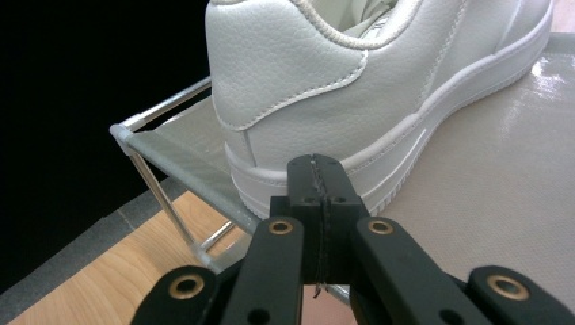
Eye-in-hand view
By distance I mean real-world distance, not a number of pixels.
(1) How distant is pixel x=403, y=25 from pixel x=530, y=289? No need to be exact.
Solution: Estimated: 91 millimetres.
(2) which one is more distant pixel x=350, y=148 or pixel x=126, y=301
Solution: The farther one is pixel x=126, y=301.
(3) What is the depth value of pixel x=29, y=294? No need to be exact.
Solution: It's roughly 1060 millimetres from the lens.
(4) Pixel x=120, y=229 is further than pixel x=326, y=133 by how much? No need to be exact.
Solution: 1147 millimetres, approximately.
(5) Camera distance of pixel x=403, y=25? No need to be exact.
Solution: 108 millimetres from the camera.
(6) Calculate the distance from pixel x=126, y=301 to pixel x=326, y=133. No need to be exact.
Solution: Somewhere around 348 millimetres.
(7) What's the spatial distance between pixel x=120, y=229 and pixel x=29, y=294? No need to be exact.
Solution: Looks like 348 millimetres.
